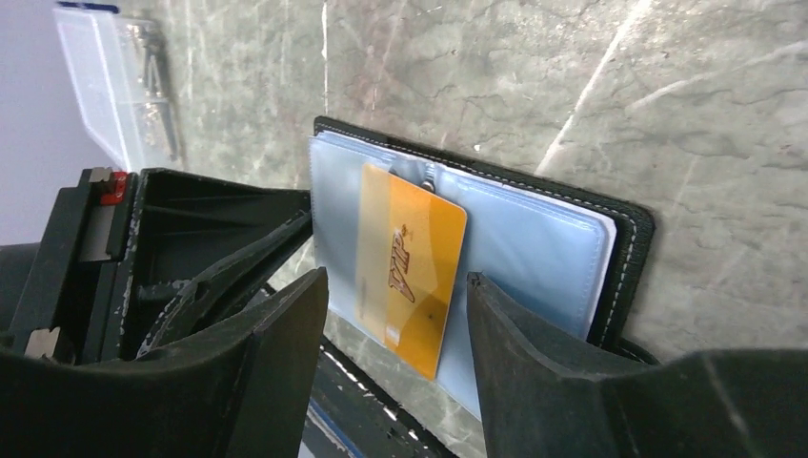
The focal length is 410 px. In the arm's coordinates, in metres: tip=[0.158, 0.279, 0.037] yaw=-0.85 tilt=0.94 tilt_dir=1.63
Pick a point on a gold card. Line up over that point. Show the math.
Gold card: pixel (411, 221)
Where the gripper would land: (429, 264)
Error right in the picture ≈ -0.010 m
Error up in the picture ≈ 0.016 m
Picture right, in the arm's axes = (cos(yaw), sin(yaw)) = (cos(-0.85), sin(-0.85)) = (0.660, -0.751)
Picture up, in the arm's axes = (-sin(yaw), cos(yaw)) = (0.751, 0.660)
Move = error right × picture right + error up × picture up = -0.010 × (0.660, -0.751) + 0.016 × (0.751, 0.660) = (0.005, 0.018) m
Target = tip + move = (0.158, 0.279) + (0.005, 0.018) = (0.163, 0.297) m
Length of the move = √(0.005² + 0.018²) = 0.019 m
Lined up already (within 0.02 m)? 0.019 < 0.02, so yes
